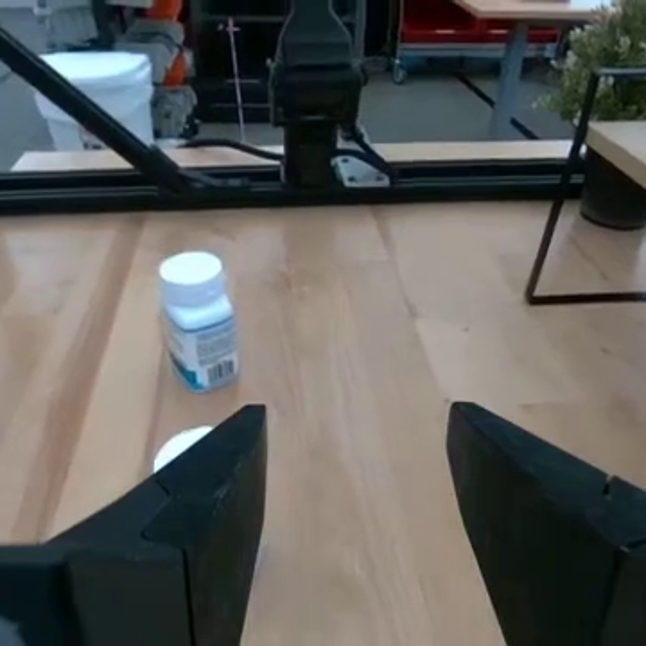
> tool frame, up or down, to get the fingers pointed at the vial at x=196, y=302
down
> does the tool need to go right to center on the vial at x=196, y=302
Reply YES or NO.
NO
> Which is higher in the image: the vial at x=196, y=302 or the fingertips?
the vial at x=196, y=302
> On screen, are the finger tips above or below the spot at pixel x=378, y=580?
above
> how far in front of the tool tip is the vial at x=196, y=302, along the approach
25.0 cm
